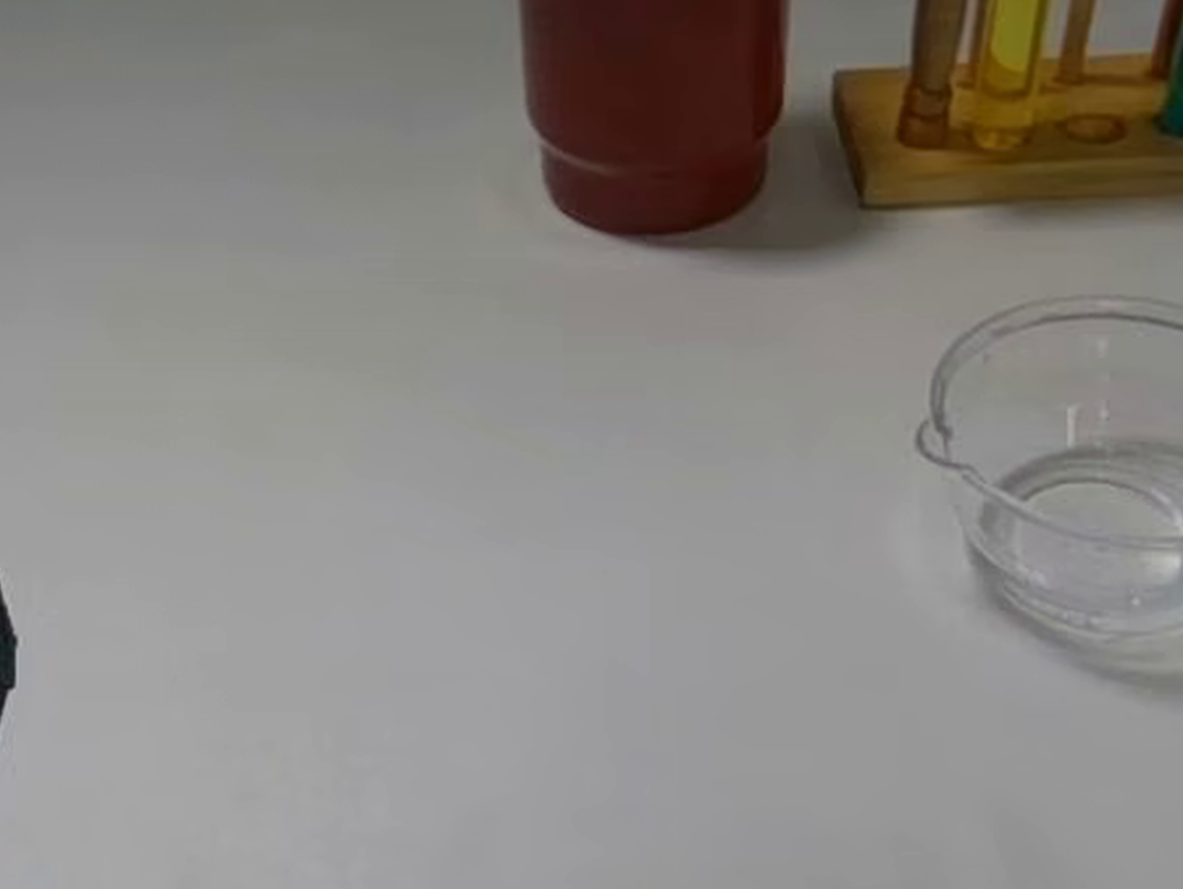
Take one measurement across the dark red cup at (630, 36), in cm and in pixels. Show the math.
True span ≈ 7.4 cm
Opposite edges: (524, 36), (784, 36)
Span in the image = 784 - 524 = 260 px
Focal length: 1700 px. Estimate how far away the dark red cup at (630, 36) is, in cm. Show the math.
Distance = focal length * true span / span in the image = 1700 * 7.4 / 260 = 48.4 cm
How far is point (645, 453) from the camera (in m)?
0.436
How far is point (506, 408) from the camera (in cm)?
45.3
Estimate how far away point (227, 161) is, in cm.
54.5
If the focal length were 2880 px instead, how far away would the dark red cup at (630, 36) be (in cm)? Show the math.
Distance = focal length * true span / span in the image = 2880 * 7.4 / 260 = 82.0 cm
